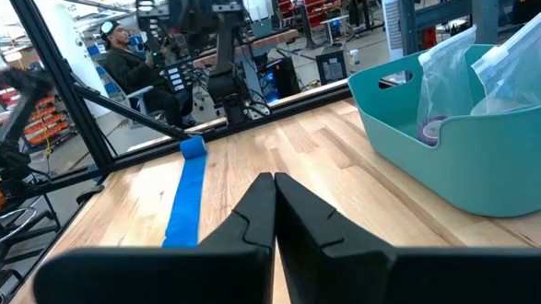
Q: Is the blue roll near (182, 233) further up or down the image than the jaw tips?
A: Down
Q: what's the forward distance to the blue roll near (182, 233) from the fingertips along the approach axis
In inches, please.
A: 10.1
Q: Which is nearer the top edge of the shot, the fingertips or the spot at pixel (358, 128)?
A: The spot at pixel (358, 128)
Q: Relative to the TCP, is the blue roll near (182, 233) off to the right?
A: Nope
